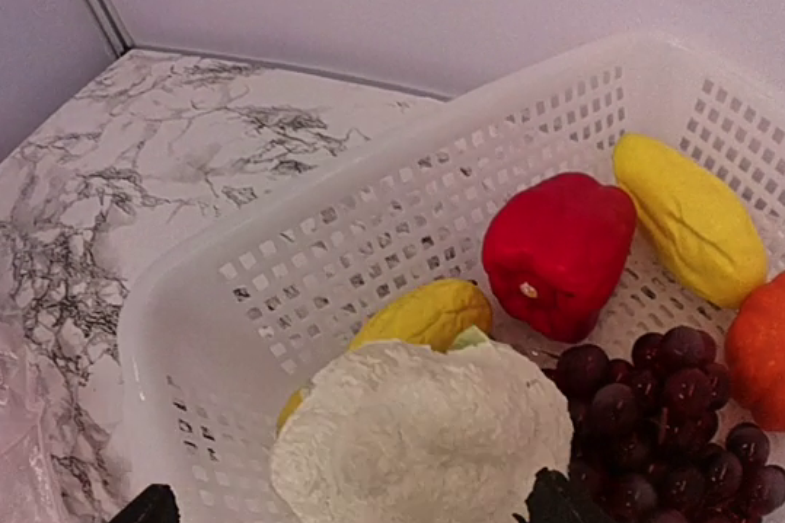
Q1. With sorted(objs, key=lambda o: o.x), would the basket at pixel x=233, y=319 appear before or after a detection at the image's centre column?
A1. before

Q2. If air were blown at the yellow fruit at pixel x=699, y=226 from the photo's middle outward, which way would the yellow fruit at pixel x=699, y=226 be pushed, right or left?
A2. right

